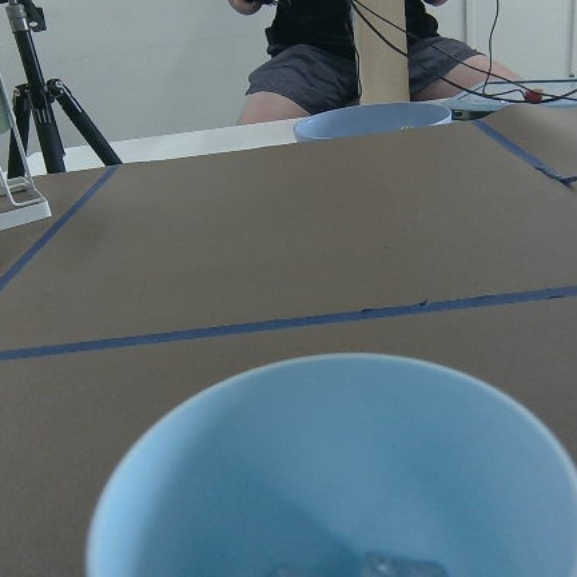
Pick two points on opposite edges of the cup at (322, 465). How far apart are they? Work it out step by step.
Real size ≈ 10.4 cm
Endpoints: (119, 465), (573, 465)
Apparent size = 573 - 119 = 454 px
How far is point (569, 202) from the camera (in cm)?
42.3
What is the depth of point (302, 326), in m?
0.316
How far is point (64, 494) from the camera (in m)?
0.227
